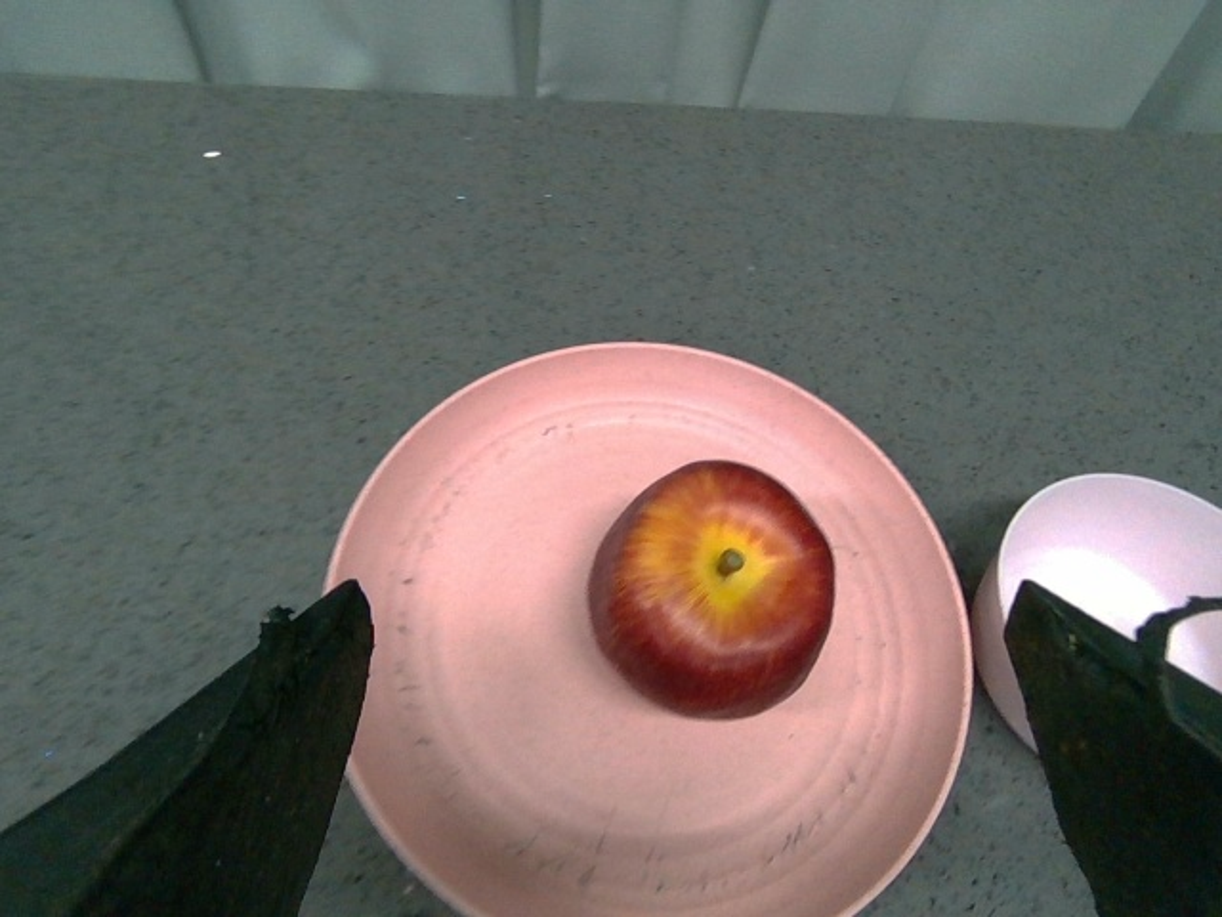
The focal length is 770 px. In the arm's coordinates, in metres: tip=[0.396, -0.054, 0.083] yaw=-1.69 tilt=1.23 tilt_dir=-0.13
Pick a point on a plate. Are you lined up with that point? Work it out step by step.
Plate: pixel (527, 784)
Going straight down, the gripper lands at: (608, 897)
Gap right in the picture ≈ -0.027 m
Gap up in the picture ≈ 0.032 m
Picture right, in the arm's axes = (cos(yaw), sin(yaw)) = (cos(-1.69), sin(-1.69)) = (-0.119, -0.993)
Picture up, in the arm's axes = (-sin(yaw), cos(yaw)) = (0.993, -0.119)
Move = gap right * picture right + gap up * picture up = -0.027 * (-0.119, -0.993) + 0.032 * (0.993, -0.119) = (0.035, 0.023) m
Goal = tip + move = (0.396, -0.054) + (0.035, 0.023) = (0.431, -0.031) m
Length of the move = sqrt(0.035^2 + 0.023^2) = 0.042 m
Lined up (within 0.02 m)? 0.042 >= 0.02, so no
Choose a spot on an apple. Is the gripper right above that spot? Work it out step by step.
Apple: pixel (715, 572)
Going straight down, the gripper lands at: (608, 897)
Gap right in the picture ≈ 0.026 m
Gap up in the picture ≈ 0.070 m
Picture right, in the arm's axes = (cos(yaw), sin(yaw)) = (cos(-1.69), sin(-1.69)) = (-0.119, -0.993)
Picture up, in the arm's axes = (-sin(yaw), cos(yaw)) = (0.993, -0.119)
Move = gap right * picture right + gap up * picture up = 0.026 * (-0.119, -0.993) + 0.070 * (0.993, -0.119) = (0.066, -0.034) m
Goal = tip + move = (0.396, -0.054) + (0.066, -0.034) = (0.462, -0.088) m
Length of the move = sqrt(0.066^2 + (-0.034)^2) = 0.074 m
Lined up (within 0.02 m)? 0.074 >= 0.02, so no
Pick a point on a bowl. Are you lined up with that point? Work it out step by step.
Bowl: pixel (1127, 545)
Going straight down, the gripper lands at: (608, 897)
Gap right in the picture ≈ 0.208 m
Gap up in the picture ≈ 0.125 m
Picture right, in the arm's axes = (cos(yaw), sin(yaw)) = (cos(-1.69), sin(-1.69)) = (-0.119, -0.993)
Picture up, in the arm's axes = (-sin(yaw), cos(yaw)) = (0.993, -0.119)
Move = gap right * picture right + gap up * picture up = 0.208 * (-0.119, -0.993) + 0.125 * (0.993, -0.119) = (0.099, -0.221) m
Goal = tip + move = (0.396, -0.054) + (0.099, -0.221) = (0.495, -0.275) m
Length of the move = sqrt(0.099^2 + (-0.221)^2) = 0.242 m
Lined up (within 0.02 m)? 0.242 >= 0.02, so no
